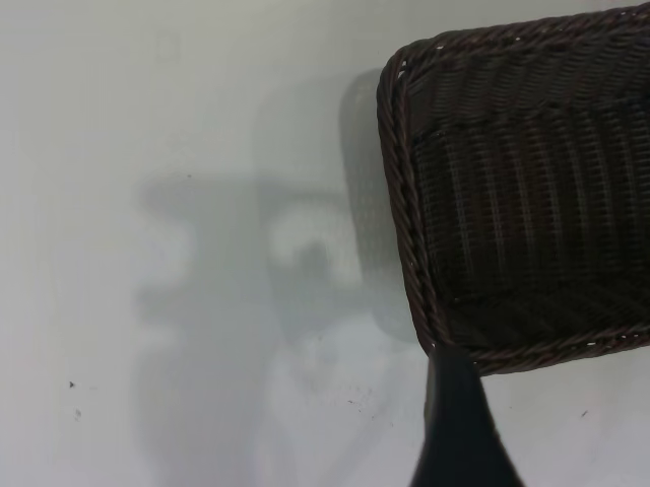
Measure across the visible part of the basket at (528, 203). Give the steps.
True size ≈ 19.6 cm
Edge pixels: (508, 25), (556, 363)
Size in pixels = √((556 - 508)² + (363 - 25)²) = 341 px
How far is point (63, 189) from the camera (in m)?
0.432
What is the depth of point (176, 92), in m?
0.442
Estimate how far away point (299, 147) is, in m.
0.453
